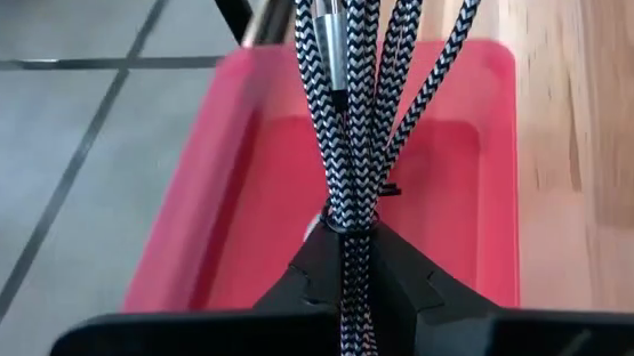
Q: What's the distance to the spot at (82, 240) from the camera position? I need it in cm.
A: 137.8 cm.
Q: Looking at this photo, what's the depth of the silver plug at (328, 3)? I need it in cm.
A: 8.9 cm.
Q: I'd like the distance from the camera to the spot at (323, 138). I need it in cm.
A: 9.4 cm.
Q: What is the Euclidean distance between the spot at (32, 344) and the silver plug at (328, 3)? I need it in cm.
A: 161.6 cm.
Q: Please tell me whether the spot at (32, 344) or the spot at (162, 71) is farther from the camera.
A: The spot at (162, 71).
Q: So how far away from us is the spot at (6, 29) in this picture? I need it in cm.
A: 221.6 cm.
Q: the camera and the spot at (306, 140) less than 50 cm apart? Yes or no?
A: Yes.
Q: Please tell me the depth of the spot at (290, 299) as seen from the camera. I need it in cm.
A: 6.3 cm.
